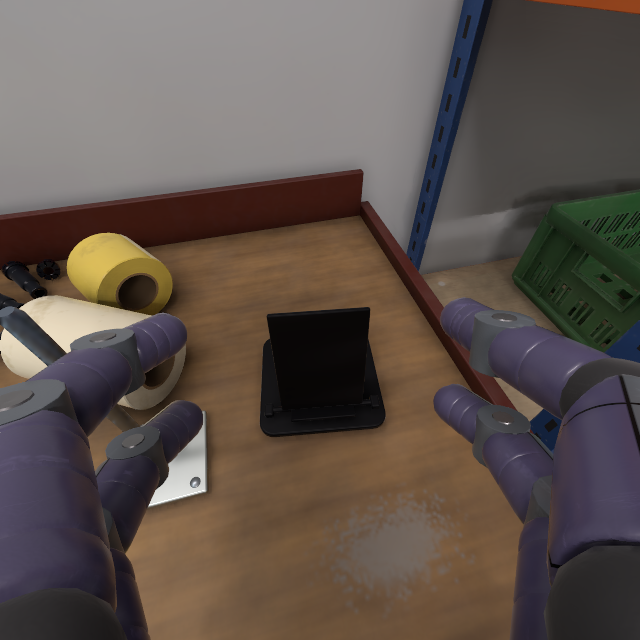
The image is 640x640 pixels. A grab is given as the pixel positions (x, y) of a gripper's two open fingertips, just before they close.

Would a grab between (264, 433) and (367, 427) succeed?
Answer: No

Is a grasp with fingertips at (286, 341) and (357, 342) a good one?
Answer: No

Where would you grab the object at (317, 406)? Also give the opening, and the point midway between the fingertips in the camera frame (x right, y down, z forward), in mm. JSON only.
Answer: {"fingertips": [[261, 345], [374, 329]], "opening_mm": 87, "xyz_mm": [-1, 13, 246]}

